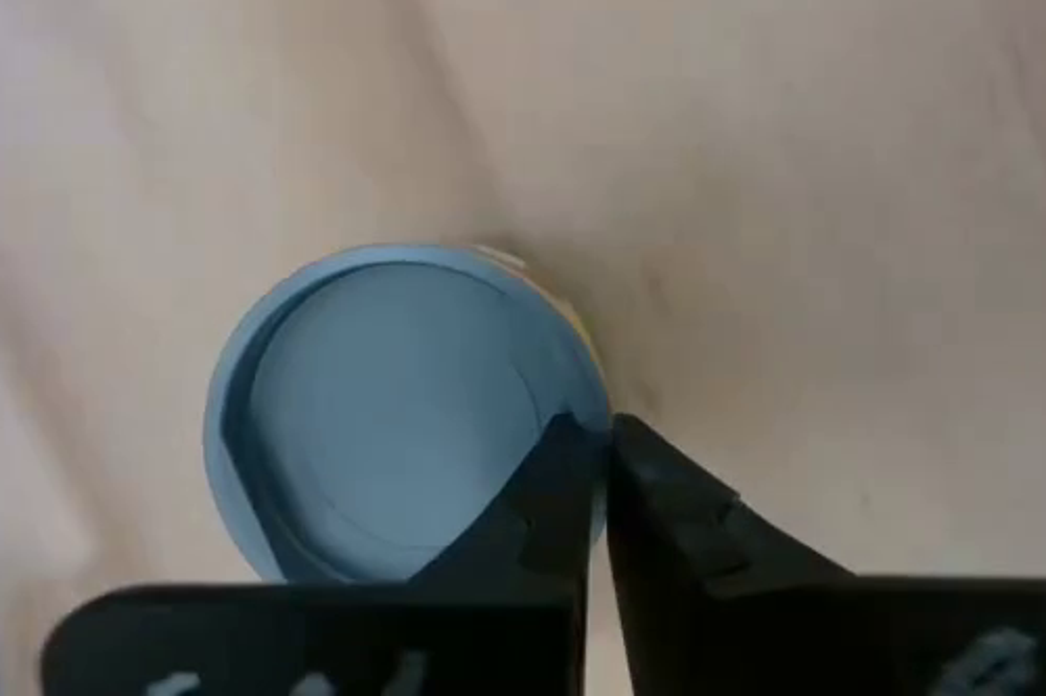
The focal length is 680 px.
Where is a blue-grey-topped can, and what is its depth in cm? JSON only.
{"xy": [406, 360], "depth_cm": 11.6}
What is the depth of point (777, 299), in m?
0.134
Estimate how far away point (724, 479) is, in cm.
14.2
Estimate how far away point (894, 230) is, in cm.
12.8
